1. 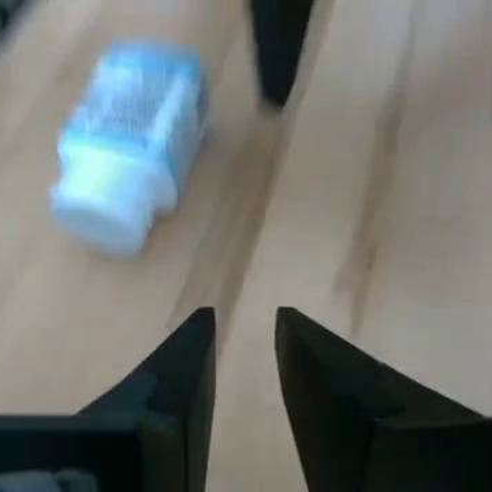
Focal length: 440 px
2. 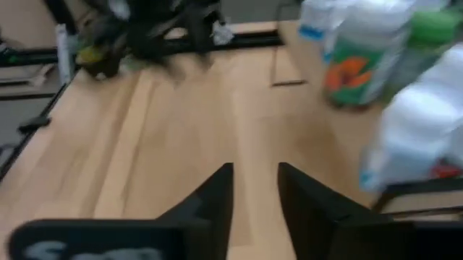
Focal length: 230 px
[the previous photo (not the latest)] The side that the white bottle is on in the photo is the left.
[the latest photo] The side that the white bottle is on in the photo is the right.
